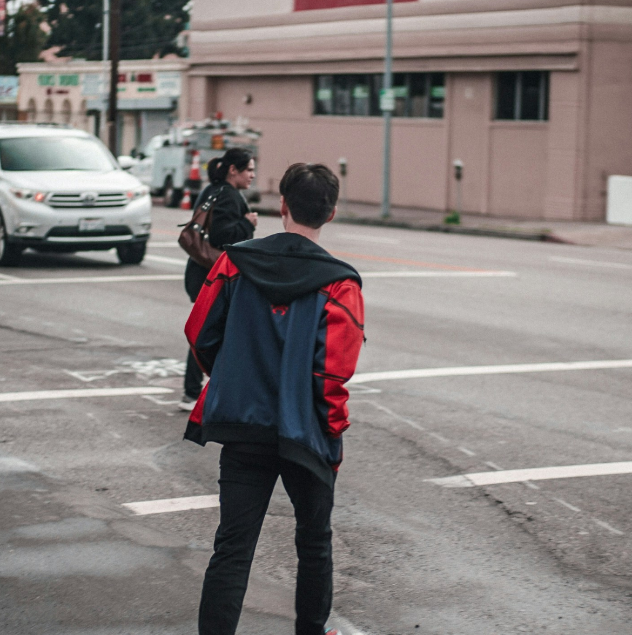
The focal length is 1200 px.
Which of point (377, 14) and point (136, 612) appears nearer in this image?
point (136, 612)

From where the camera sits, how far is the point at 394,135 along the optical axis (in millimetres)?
32719

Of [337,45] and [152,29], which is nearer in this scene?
[337,45]

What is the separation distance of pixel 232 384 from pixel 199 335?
0.26 meters

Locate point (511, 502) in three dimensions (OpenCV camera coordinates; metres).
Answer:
(0.99, 0.94, 6.07)

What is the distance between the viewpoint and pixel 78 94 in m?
54.8

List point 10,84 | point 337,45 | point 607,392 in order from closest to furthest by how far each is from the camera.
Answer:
point 607,392, point 337,45, point 10,84

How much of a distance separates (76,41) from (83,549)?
70321 mm

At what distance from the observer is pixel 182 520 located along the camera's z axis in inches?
223

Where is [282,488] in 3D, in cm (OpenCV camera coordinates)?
(-18, 90, 634)

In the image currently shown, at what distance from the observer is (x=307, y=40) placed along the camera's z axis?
35.0 meters

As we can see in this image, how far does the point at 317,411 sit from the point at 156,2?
7145 cm

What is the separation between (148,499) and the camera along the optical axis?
6.02 metres

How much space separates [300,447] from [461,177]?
25.0 metres

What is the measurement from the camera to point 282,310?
12.7 ft

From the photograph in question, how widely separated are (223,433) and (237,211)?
3.92 m

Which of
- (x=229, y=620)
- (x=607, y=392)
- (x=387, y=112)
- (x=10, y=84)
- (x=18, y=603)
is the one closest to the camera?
(x=229, y=620)

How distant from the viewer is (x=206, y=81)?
131 feet

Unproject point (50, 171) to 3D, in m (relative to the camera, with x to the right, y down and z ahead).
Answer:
(-3.58, -1.97, 16.17)

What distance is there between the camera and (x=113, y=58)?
3550 cm

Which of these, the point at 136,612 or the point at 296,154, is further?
the point at 296,154

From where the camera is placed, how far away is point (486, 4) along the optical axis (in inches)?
1150

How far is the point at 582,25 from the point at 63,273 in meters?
15.8
